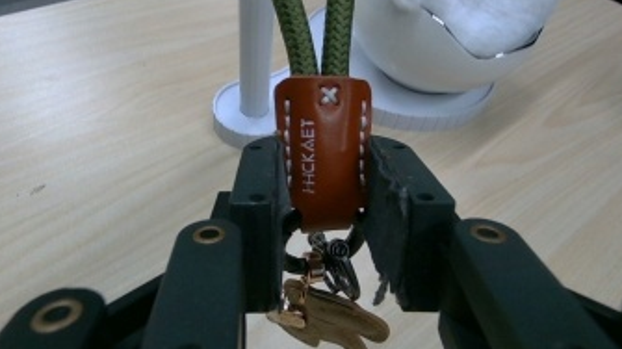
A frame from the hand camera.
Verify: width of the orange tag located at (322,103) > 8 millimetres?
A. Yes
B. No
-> A. Yes
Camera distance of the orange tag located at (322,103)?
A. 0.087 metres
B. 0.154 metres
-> A. 0.087 metres
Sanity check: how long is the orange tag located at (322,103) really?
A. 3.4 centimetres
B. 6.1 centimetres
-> A. 3.4 centimetres
